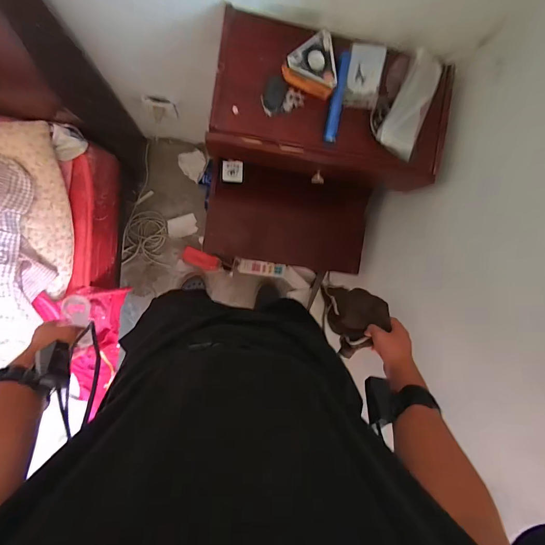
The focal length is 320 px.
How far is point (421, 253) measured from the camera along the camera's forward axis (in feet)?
2.062

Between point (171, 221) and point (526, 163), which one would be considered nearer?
point (526, 163)

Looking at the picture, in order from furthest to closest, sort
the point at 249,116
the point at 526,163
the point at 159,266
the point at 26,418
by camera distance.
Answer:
the point at 159,266 → the point at 249,116 → the point at 526,163 → the point at 26,418

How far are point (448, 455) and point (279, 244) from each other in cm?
60.5

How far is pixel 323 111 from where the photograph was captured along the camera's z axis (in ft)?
1.791

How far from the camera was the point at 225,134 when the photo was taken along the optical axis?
1.747ft

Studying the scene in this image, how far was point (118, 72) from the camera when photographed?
2.586ft

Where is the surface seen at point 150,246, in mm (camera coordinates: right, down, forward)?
(-444, -95, 1158)

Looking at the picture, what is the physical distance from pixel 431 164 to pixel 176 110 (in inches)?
26.73

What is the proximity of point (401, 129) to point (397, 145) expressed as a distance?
0.091 feet

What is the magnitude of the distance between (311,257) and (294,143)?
0.388 meters

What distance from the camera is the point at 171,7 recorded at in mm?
755

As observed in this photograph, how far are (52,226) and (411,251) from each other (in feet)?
2.607

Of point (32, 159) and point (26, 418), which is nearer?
point (26, 418)

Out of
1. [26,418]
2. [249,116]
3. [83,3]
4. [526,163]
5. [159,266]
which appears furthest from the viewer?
[159,266]

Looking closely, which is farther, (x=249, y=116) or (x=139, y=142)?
(x=139, y=142)

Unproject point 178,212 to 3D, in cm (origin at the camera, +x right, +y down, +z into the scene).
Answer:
(-35.0, -22.6, 119.2)

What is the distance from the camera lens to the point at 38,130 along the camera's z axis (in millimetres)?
686

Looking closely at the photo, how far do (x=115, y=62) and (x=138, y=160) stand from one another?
1.153 feet

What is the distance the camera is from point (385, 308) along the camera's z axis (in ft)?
2.058

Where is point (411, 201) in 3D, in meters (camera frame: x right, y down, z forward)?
(0.292, -0.150, 0.669)

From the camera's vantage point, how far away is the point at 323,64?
0.512 meters

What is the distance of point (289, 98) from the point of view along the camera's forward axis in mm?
542
